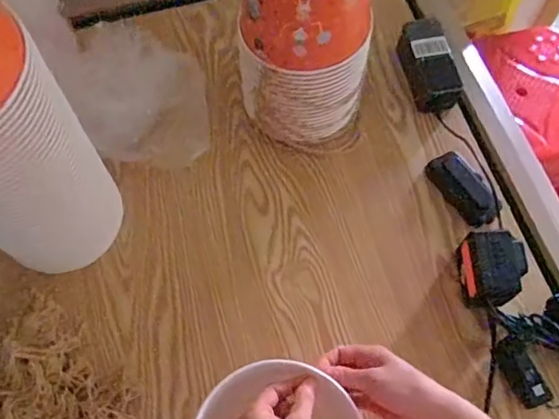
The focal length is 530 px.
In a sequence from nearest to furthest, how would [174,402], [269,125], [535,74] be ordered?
[174,402] → [269,125] → [535,74]

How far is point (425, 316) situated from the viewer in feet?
2.11

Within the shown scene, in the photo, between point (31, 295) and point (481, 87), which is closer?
point (31, 295)

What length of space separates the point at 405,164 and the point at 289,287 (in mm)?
235

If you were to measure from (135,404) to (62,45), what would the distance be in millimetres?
448

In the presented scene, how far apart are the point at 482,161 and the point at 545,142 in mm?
295

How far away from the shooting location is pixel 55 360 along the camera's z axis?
58.5 cm

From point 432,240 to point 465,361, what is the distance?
154mm

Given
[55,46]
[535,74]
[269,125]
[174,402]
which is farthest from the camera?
[535,74]

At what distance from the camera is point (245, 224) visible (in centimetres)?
69.7

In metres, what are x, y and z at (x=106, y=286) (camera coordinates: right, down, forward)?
(-0.217, 0.097, 0.652)

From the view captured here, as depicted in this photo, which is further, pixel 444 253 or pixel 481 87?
pixel 481 87

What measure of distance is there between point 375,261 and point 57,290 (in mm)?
398

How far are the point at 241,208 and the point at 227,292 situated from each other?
0.386 feet

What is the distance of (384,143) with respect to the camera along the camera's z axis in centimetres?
74.9

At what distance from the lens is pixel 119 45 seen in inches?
28.61

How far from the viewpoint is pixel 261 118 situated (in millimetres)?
754

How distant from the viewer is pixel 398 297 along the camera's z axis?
25.86 inches

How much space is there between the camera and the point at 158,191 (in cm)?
71.6

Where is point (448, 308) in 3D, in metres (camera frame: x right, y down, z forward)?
(0.201, 0.120, 0.644)

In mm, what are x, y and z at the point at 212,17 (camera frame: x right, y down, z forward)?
(-106, -301, 850)

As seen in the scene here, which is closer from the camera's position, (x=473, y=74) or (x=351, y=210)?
(x=351, y=210)

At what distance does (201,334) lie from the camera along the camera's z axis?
63.0 cm
